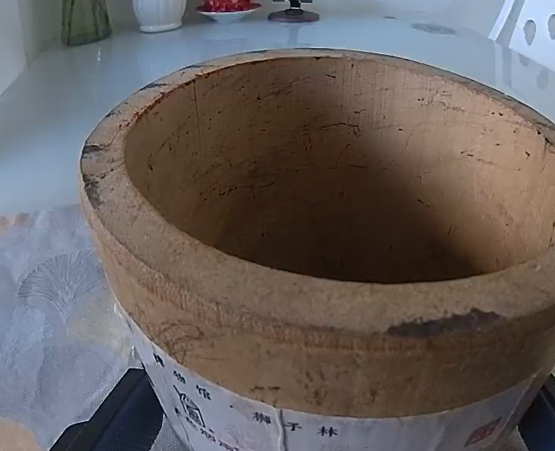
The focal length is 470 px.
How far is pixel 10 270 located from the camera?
8.98 inches

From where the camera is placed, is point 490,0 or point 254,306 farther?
point 490,0

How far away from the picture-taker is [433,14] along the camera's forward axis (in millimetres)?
904

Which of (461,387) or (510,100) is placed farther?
(510,100)

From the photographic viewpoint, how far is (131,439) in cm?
9.4

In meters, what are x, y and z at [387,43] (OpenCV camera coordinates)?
(0.158, -0.275, 0.653)

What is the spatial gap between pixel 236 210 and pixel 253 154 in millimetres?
15

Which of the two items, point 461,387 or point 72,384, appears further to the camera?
point 72,384

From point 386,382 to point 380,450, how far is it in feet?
0.056

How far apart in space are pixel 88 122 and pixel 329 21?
0.526 meters

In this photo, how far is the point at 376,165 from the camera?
123 mm

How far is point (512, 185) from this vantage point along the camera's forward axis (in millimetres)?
97

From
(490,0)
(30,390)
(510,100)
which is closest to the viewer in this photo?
(510,100)

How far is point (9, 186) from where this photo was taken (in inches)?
12.66

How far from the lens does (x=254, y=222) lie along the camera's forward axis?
0.412 feet

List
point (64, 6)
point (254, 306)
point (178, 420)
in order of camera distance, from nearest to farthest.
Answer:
1. point (254, 306)
2. point (178, 420)
3. point (64, 6)

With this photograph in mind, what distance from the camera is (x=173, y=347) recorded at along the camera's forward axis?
2.37 inches

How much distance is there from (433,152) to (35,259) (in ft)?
0.708

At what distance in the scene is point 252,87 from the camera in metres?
0.109

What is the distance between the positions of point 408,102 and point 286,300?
8.0cm

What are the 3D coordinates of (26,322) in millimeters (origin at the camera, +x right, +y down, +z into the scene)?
(-121, 44, 199)

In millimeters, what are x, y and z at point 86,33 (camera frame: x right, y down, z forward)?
(-336, -330, 716)

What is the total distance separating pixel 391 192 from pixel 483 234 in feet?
0.093
